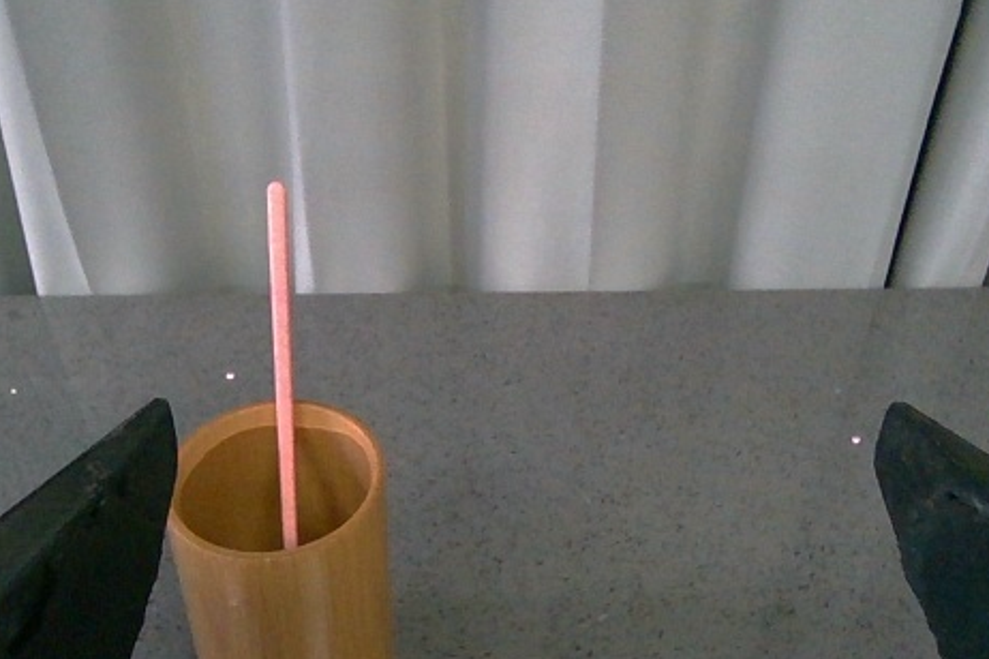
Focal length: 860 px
Query: Would a 2.1 inches advance of the TCP along its approach vector fall short of the holder at (283,587)? Return a boolean.
Result: True
Query: What side-to-side motion aligns the claw with the holder at (283,587)? Tell me briefly.
Result: I'd say 2.4 inches left.
Query: Which vertical way does the arm shift, in its camera's picture, to aim straight at the holder at (283,587)? Use a full sentence.
Result: It has to go down to point at the holder at (283,587).
